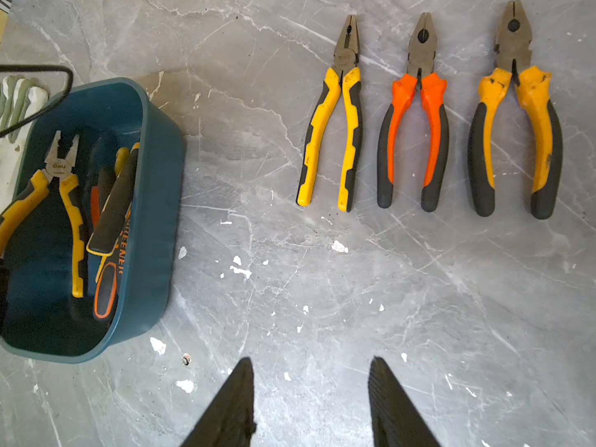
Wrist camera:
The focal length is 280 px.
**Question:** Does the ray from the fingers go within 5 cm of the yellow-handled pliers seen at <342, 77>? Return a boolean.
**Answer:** False

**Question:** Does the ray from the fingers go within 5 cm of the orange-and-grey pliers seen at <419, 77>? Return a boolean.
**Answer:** False

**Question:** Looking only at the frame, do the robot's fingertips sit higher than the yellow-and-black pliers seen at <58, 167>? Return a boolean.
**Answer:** False.

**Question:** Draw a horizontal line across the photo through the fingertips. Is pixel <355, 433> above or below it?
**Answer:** Below.

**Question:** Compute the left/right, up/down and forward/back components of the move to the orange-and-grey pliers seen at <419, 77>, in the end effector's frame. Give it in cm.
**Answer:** Right: 9.9 cm, up: 7.9 cm, forward: 21.0 cm.

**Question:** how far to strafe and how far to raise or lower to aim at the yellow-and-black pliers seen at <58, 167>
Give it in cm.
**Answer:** Left: 25.8 cm, up: 0.0 cm.

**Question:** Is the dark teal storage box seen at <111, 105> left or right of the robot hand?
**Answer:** Left.

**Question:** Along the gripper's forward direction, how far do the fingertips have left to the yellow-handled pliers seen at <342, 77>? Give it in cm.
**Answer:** 22.7 cm.

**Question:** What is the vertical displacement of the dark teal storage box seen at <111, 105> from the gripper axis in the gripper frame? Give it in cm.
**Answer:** Up: 5.2 cm.

